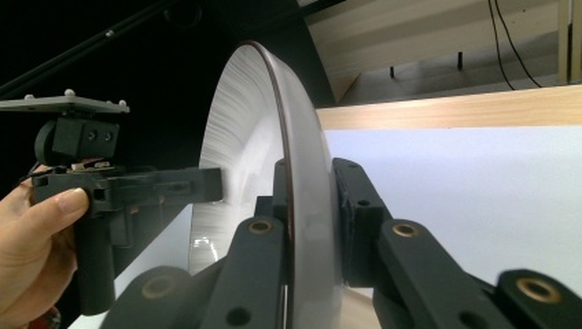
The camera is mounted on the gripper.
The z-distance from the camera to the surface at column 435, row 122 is 42 cm.
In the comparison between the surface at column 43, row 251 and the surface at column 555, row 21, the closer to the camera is the surface at column 43, row 251.
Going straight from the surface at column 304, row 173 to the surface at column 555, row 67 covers 158 cm.
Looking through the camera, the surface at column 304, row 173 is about 8 cm away.
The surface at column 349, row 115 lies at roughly 55 cm from the camera.
